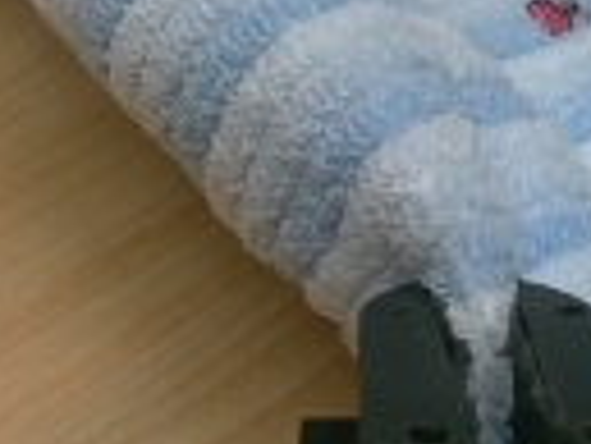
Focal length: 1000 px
The distance between the lens and pixel 80,235 is 16.3 centimetres.
Pixel 295,222 is at a depth of 11.7 centimetres.
From where the picture was taken, pixel 574,400 is about 8.0 centimetres away.
The distance from the camera to pixel 359,121 is 10.7 centimetres.
Along the camera's viewing axis, pixel 66,125 is 17.7 centimetres out.
The distance from pixel 474,313 to pixel 400,386 is 2.0 centimetres.
